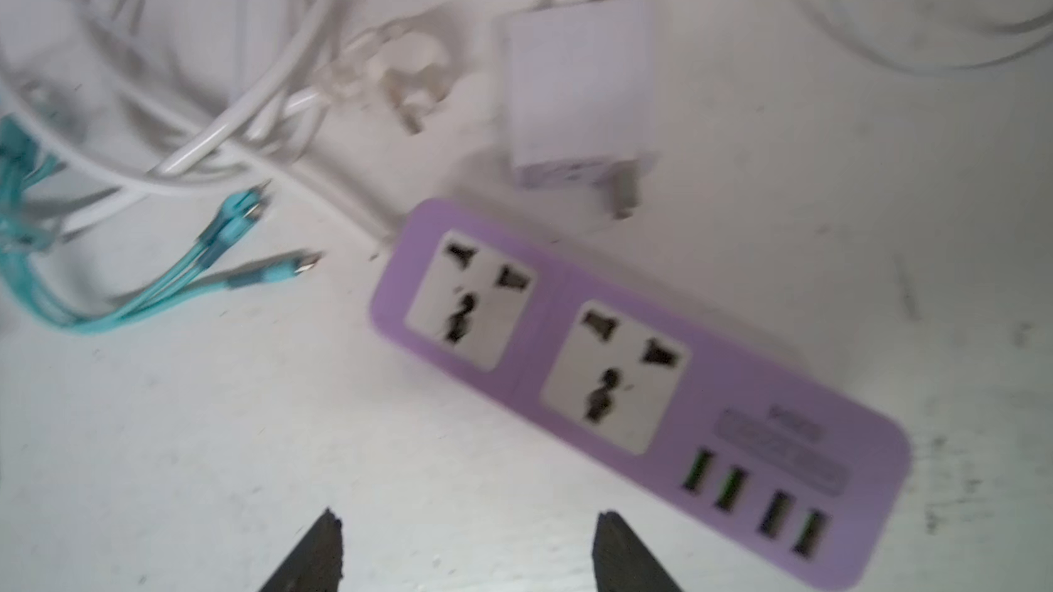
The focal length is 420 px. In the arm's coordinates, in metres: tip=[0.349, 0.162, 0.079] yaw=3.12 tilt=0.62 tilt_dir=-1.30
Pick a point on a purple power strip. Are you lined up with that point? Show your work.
Purple power strip: pixel (640, 391)
Where the gripper would land, going straight down: (502, 454)
Offset right in the picture ≈ 0.045 m
Offset up in the picture ≈ 0.026 m
Picture right, in the arm's axes = (cos(yaw), sin(yaw)) = (cos(3.12), sin(3.12)) = (-1.000, 0.022)
Picture up, in the arm's axes = (-sin(yaw), cos(yaw)) = (-0.022, -1.000)
Move = offset right · picture right + offset up · picture up = 0.045 · (-1.000, 0.022) + 0.026 · (-0.022, -1.000) = (-0.046, -0.025) m
Goal = tip + move = (0.349, 0.162) + (-0.046, -0.025) = (0.303, 0.137) m
Distance to move = √((-0.046)² + (-0.025)²) = 0.052 m
Lined up (within 0.02 m)? 0.052 ≥ 0.02, so no
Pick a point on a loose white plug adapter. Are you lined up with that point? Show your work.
Loose white plug adapter: pixel (578, 90)
Where the gripper would land, going straight down: (502, 454)
Offset right in the picture ≈ 0.031 m
Offset up in the picture ≈ 0.119 m
Picture right, in the arm's axes = (cos(yaw), sin(yaw)) = (cos(3.12), sin(3.12)) = (-1.000, 0.022)
Picture up, in the arm's axes = (-sin(yaw), cos(yaw)) = (-0.022, -1.000)
Move = offset right · picture right + offset up · picture up = 0.031 · (-1.000, 0.022) + 0.119 · (-0.022, -1.000) = (-0.034, -0.118) m
Goal = tip + move = (0.349, 0.162) + (-0.034, -0.118) = (0.315, 0.044) m
Distance to move = √((-0.034)² + (-0.118)²) = 0.123 m
Lined up (within 0.02 m)? 0.123 ≥ 0.02, so no
